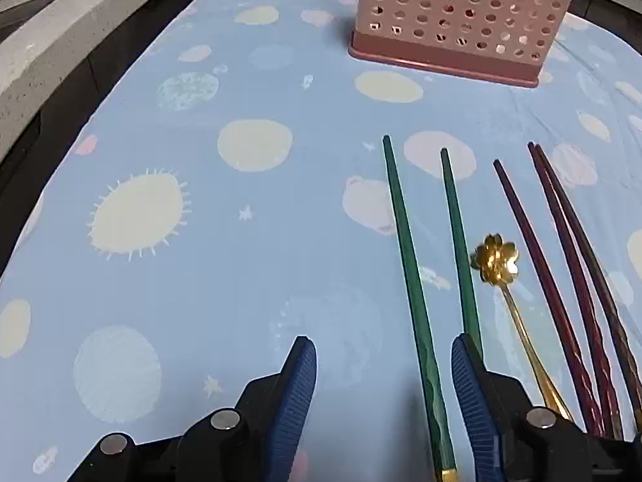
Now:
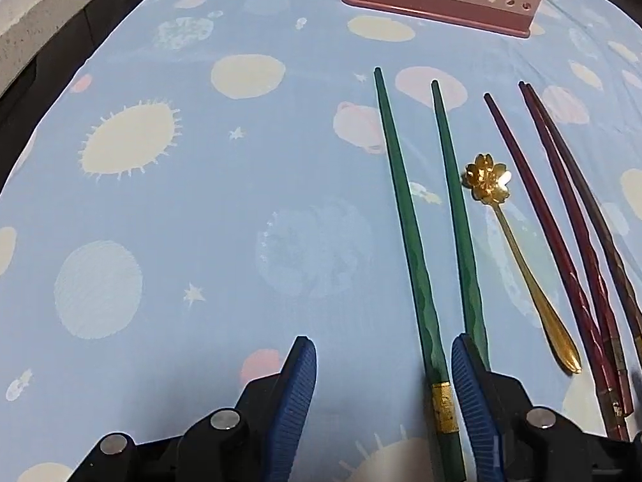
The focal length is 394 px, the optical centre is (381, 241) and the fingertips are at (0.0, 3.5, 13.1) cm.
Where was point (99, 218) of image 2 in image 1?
[112, 300]
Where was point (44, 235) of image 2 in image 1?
[58, 313]
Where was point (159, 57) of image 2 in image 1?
[164, 119]
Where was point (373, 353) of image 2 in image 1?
[383, 441]
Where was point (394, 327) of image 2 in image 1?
[403, 414]
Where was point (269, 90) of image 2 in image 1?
[277, 162]
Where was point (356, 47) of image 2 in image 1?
[364, 110]
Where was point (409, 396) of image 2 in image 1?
[417, 479]
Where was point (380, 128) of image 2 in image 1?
[389, 204]
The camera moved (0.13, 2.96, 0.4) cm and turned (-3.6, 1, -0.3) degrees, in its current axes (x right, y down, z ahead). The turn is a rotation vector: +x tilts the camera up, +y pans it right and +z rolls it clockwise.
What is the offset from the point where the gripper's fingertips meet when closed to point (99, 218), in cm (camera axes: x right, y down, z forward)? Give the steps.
In image 1: (112, 300)
Lens distortion: too large to triangulate
Depth by eye: about 15.6 cm
Right of the camera: about -13.8 cm
Down from the camera: about -1.1 cm
Offset = (right, down, depth) - fingertips = (-13.8, -1.1, 15.6) - (0.0, 3.5, 13.1) = (-13.8, -4.6, 2.5) cm
Between the fingers? no
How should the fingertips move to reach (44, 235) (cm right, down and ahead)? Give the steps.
In image 1: (58, 313)
Lens distortion: too large to triangulate
Depth by eye: about 14.5 cm
Right of the camera: about -17.1 cm
Down from the camera: about -0.3 cm
Offset = (right, down, depth) - fingertips = (-17.1, -0.3, 14.5) - (0.0, 3.5, 13.1) = (-17.1, -3.8, 1.4) cm
Between the fingers? no
